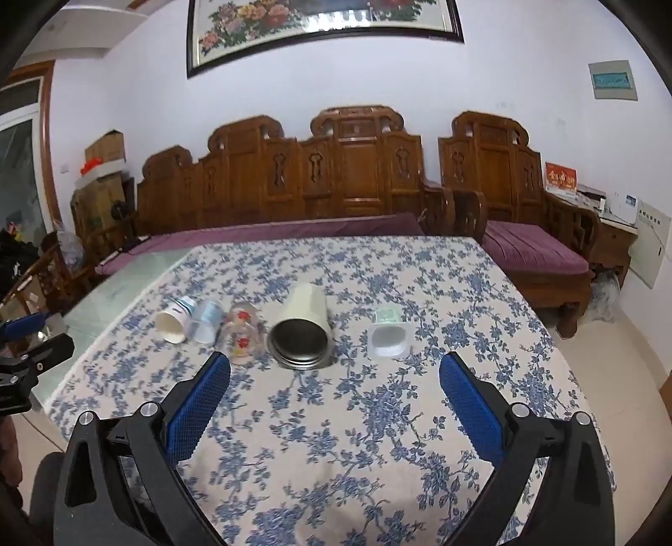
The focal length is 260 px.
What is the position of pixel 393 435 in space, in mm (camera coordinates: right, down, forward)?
(68, 176, 256)

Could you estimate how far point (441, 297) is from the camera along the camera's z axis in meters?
0.486

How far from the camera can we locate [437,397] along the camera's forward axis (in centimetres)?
29.4

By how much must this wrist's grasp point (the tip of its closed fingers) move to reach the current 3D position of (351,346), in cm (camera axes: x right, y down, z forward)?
(2.5, 6.2, 26.5)

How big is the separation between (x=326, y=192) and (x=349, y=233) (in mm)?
372

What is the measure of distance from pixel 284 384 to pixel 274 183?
1.322m

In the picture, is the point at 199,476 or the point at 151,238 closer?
the point at 199,476

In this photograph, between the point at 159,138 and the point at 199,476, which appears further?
the point at 159,138

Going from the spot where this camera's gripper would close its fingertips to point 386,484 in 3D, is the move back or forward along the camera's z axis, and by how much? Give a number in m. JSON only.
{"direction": "forward", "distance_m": 0.074}

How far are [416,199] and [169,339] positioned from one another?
1301mm

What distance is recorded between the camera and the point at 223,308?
0.463 m

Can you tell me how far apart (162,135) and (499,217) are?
2.364 meters

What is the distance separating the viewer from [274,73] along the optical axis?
3.771ft

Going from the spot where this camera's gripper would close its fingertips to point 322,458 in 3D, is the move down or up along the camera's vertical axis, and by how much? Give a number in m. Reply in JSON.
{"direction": "down", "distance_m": 0.157}

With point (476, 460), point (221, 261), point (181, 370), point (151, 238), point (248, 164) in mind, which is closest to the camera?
point (476, 460)

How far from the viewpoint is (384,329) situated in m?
0.383

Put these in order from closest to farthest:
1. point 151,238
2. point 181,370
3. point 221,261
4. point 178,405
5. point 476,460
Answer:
point 178,405
point 476,460
point 181,370
point 221,261
point 151,238

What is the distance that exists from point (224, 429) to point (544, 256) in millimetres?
1156

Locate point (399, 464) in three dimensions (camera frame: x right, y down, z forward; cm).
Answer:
(7.0, 19.5, 22.3)

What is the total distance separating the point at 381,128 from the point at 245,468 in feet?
4.952

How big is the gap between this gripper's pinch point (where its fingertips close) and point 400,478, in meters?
0.197

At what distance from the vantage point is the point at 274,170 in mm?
1384

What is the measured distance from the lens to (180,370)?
359 millimetres

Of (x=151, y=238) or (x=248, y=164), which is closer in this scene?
(x=248, y=164)

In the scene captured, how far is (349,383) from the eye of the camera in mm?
332

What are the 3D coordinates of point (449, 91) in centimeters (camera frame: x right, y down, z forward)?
(65.8, -109.6, 106.5)

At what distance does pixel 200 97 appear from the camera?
124.0 centimetres
